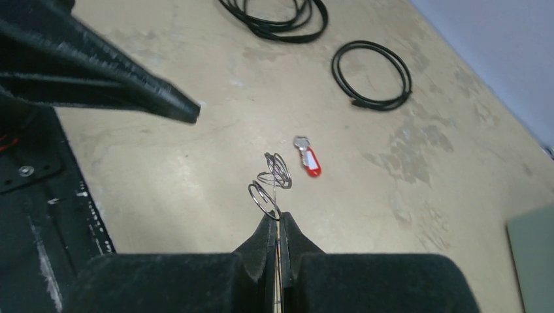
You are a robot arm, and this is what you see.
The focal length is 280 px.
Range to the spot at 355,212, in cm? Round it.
41 cm from the camera.
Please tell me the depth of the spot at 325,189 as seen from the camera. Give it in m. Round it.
Somewhere near 0.42 m.
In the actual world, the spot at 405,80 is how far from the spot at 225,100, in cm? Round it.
Looks like 33 cm.
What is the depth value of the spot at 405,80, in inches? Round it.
21 in from the camera.
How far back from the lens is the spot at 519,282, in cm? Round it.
It's about 41 cm away.
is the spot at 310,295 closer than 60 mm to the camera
Yes
